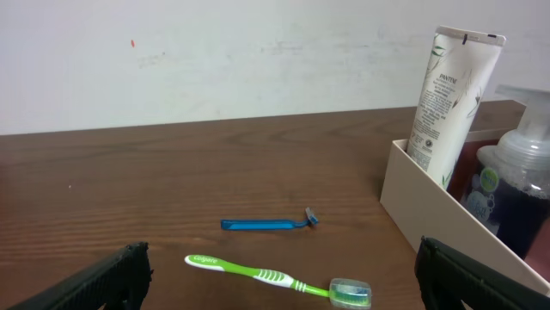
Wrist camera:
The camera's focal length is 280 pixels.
Is the target, the toothbrush @ (350, 295), left or right of where the fingers are? Format: JSON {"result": "right"}
Checking alignment with the tube @ (465, 50): does the arm go left or right? Format: JSON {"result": "right"}
Homework: in the wrist camera image, how far above or below the gripper axis is the tube @ (465, 50) (centimeters)? Format: JSON Use signs: + is down. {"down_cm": -4.9}
How far up or down in the gripper frame must the TCP shift to be aligned with the toothbrush @ (350, 295) (centimeters)? Format: JSON Positive means down. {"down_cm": 14.7}
How far does the hand need to go straight ahead to be even with the toothbrush @ (350, 295) (centimeters)? Format: JSON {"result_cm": 9.5}
